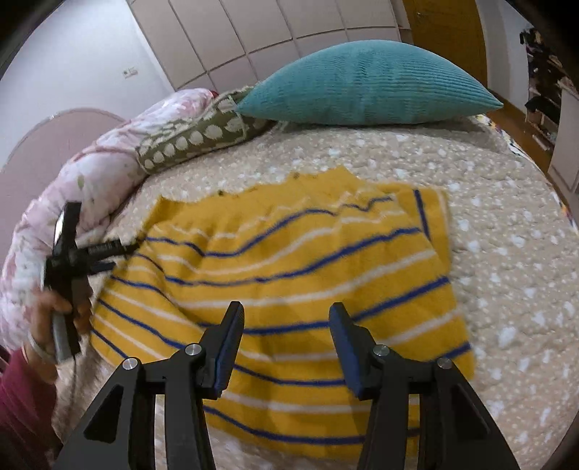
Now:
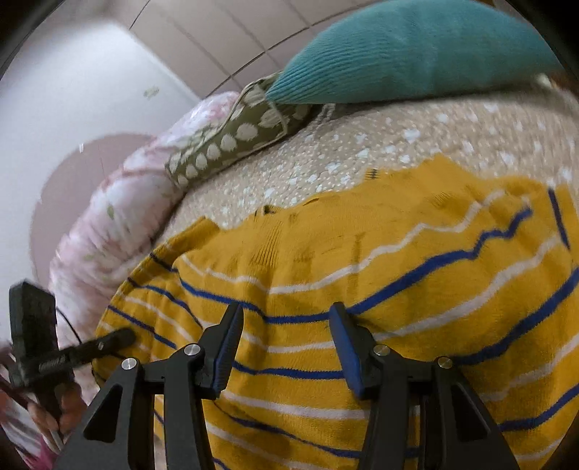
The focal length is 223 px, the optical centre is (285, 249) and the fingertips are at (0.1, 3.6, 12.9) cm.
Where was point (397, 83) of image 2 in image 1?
[336, 114]
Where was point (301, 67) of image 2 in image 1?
[267, 90]
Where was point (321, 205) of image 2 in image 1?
[258, 193]
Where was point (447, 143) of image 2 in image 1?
[358, 160]
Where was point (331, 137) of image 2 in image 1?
[277, 147]
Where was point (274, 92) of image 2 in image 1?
[242, 106]
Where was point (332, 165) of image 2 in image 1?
[272, 168]
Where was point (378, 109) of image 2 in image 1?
[318, 130]
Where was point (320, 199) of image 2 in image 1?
[258, 189]
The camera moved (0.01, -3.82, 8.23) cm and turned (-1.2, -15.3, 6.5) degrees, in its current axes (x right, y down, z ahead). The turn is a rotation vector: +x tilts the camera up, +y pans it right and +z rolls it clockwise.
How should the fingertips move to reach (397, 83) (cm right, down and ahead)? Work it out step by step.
Match in image 1: (336, 114)
Lens distortion: too large to triangulate
Estimated depth: about 17.6 cm
Right of the camera: about 12.6 cm
Down from the camera: about -18.7 cm
From the fingertips = (right, down, depth) - fingertips = (12.6, -18.7, 17.6) - (0.1, 3.6, 12.9) = (12.5, -22.3, 4.7) cm
Between the fingers? no
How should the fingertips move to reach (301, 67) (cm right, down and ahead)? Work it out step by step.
Match in image 1: (267, 90)
Lens distortion: too large to triangulate
Estimated depth: about 20.1 cm
Right of the camera: about 1.9 cm
Down from the camera: about -21.9 cm
From the fingertips = (right, down, depth) - fingertips = (1.9, -21.9, 20.1) - (0.1, 3.6, 12.9) = (1.8, -25.5, 7.2) cm
Between the fingers? no
